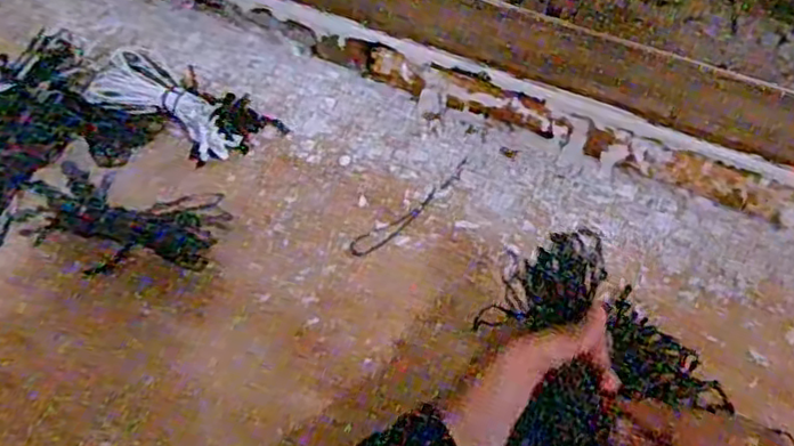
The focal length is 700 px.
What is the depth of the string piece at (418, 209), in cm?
58.4
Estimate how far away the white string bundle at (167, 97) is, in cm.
60.7
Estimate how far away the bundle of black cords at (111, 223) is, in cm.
52.1
